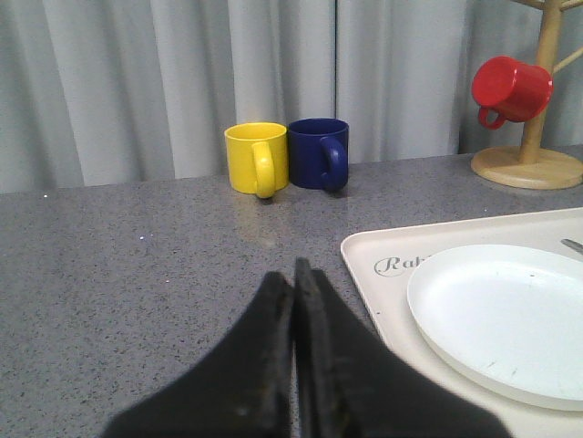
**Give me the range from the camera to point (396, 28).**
65.7 cm

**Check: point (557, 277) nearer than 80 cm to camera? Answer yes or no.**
Yes

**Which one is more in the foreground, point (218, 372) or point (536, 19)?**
Point (218, 372)

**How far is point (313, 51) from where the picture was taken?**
64.2 cm

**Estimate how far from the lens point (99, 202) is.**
63.0 cm

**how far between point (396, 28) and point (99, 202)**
49.3 cm

